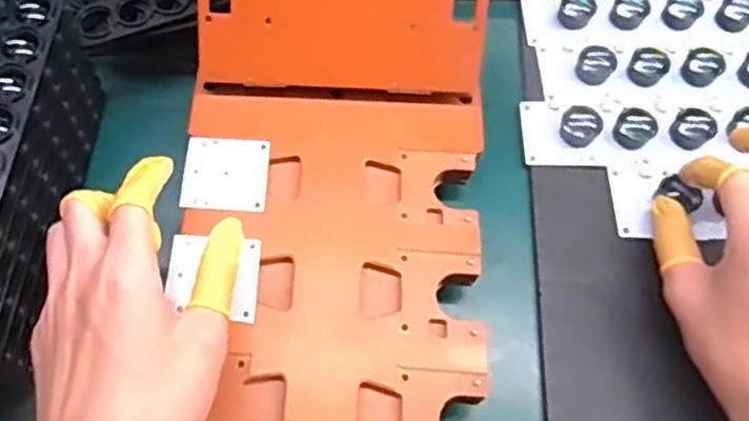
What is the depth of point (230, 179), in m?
0.407
